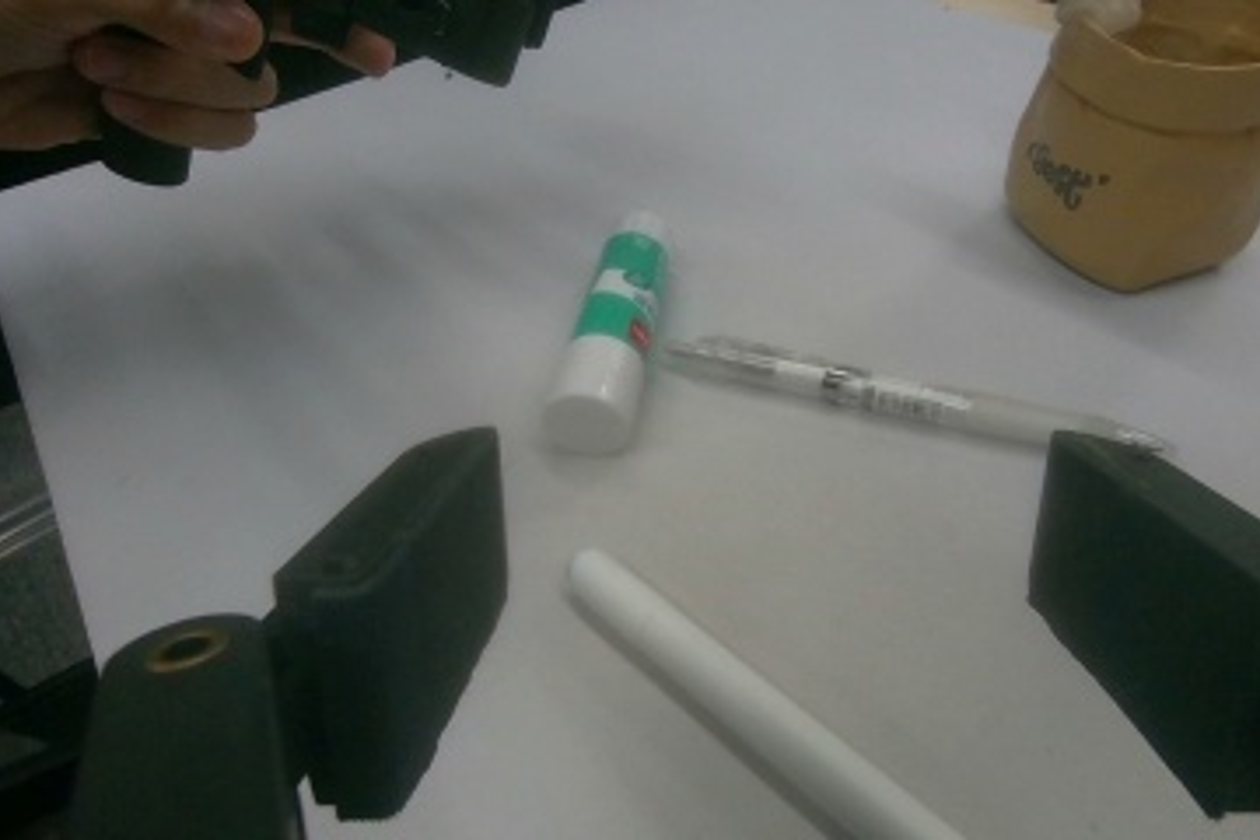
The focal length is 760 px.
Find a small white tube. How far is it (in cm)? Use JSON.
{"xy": [845, 785], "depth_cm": 15.2}
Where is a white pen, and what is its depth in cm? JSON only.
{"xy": [740, 358], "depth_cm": 24.5}
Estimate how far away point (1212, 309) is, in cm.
25.3
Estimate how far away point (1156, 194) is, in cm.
23.4
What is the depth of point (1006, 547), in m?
0.195
